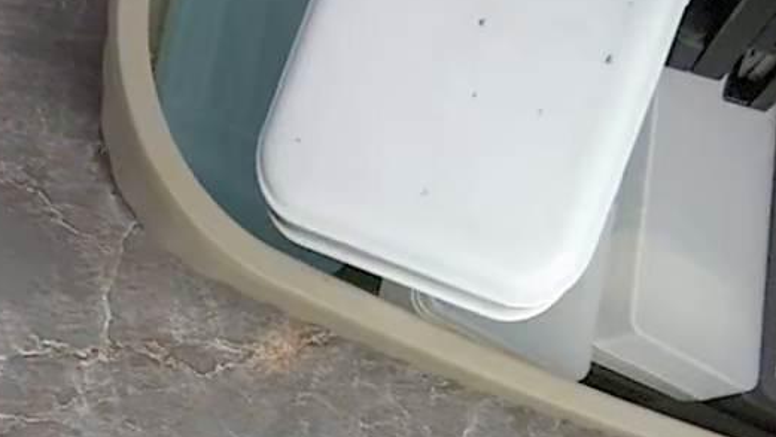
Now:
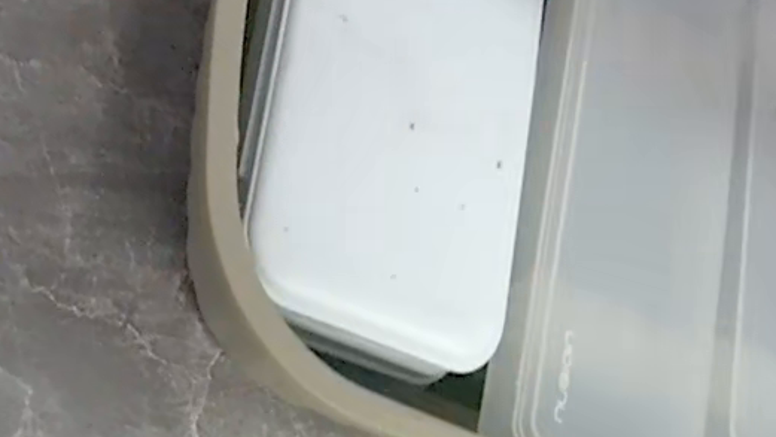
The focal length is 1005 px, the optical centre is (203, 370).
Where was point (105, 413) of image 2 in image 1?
[13, 279]
